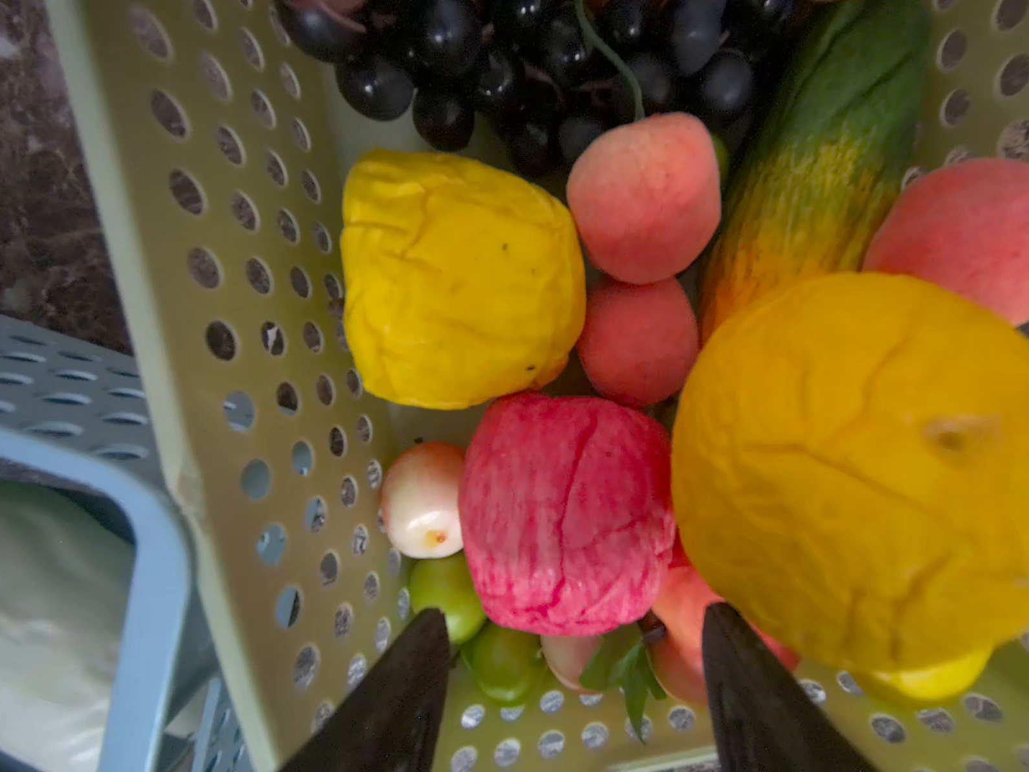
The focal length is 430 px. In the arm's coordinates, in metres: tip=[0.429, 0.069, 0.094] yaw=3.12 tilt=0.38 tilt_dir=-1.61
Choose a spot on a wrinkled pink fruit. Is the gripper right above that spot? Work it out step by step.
Wrinkled pink fruit: pixel (562, 515)
Where the gripper would land: (572, 591)
Error right in the picture ≈ -0.002 m
Error up in the picture ≈ 0.019 m
Picture right, in the arm's axes = (cos(yaw), sin(yaw)) = (cos(3.12), sin(3.12)) = (-1.000, 0.022)
Picture up, in the arm's axes = (-sin(yaw), cos(yaw)) = (-0.022, -1.000)
Move = error right × picture right + error up × picture up = -0.002 × (-1.000, 0.022) + 0.019 × (-0.022, -1.000) = (0.002, -0.019) m
New position = tip + move = (0.429, 0.069) + (0.002, -0.019) = (0.431, 0.050) m
Distance to move = √(0.002² + (-0.019)²) = 0.019 m
Lined up (within 0.02 m)? 0.019 < 0.02, so yes
